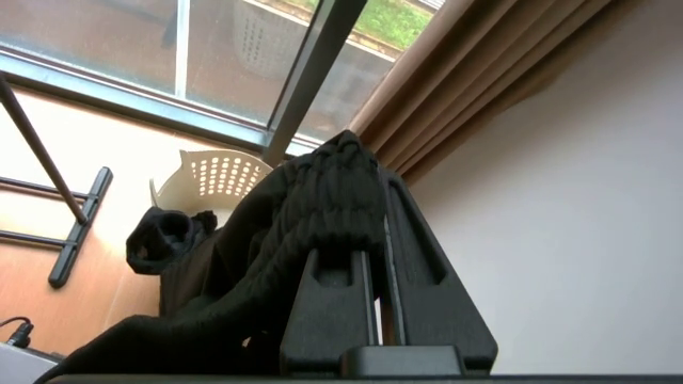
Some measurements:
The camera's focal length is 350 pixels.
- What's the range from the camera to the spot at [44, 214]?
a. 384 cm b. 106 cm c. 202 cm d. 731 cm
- b
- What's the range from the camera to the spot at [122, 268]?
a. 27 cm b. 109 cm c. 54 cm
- b
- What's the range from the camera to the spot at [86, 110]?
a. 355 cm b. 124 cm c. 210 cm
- b
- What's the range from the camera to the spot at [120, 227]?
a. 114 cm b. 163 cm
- a
